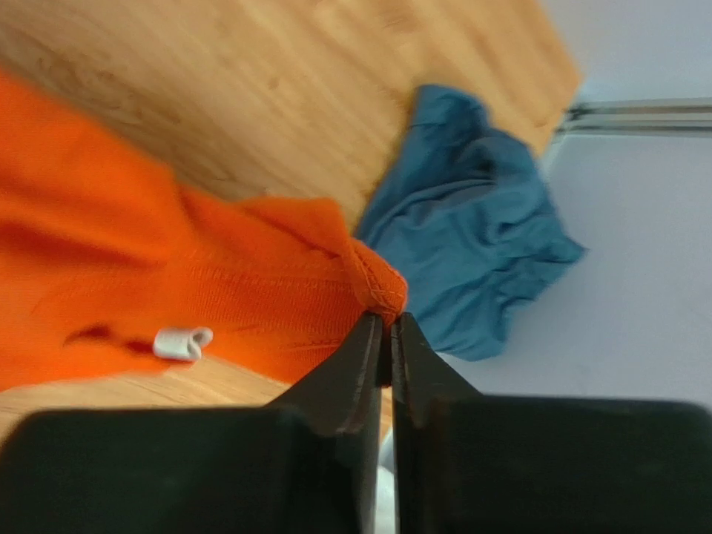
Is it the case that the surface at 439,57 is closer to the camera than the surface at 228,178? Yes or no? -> No.
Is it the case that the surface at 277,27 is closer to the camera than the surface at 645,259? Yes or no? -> Yes.
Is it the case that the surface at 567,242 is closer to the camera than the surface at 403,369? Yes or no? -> No.
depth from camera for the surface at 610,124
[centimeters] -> Approximately 57.1 centimetres.
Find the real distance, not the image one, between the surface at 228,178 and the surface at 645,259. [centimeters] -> Approximately 41.8 centimetres.
